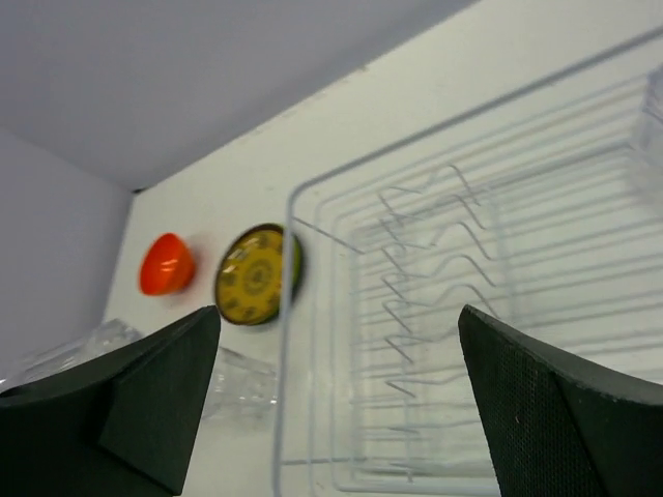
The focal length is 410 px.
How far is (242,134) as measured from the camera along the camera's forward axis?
31.85 inches

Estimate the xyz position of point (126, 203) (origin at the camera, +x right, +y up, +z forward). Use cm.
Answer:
(-52.7, 12.8, 100.3)

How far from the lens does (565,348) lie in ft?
1.116

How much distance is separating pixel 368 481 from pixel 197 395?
0.333 metres

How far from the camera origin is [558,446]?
7.9 cm

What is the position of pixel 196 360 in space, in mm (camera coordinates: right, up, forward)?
(-44, -32, 124)

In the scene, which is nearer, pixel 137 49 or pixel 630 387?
pixel 630 387

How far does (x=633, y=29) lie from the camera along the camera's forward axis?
40.4cm

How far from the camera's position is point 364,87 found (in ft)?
2.029

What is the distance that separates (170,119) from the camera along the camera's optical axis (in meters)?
0.795

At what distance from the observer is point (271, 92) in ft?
2.409

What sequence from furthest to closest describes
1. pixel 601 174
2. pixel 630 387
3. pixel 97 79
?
1. pixel 97 79
2. pixel 601 174
3. pixel 630 387

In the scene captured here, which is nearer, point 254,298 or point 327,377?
point 327,377

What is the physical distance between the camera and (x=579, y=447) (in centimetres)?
7.2

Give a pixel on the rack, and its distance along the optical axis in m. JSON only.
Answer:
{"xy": [312, 207], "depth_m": 0.590}

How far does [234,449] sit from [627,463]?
1.729 feet

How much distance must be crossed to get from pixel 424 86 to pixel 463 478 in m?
0.465

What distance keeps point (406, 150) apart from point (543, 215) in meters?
0.198
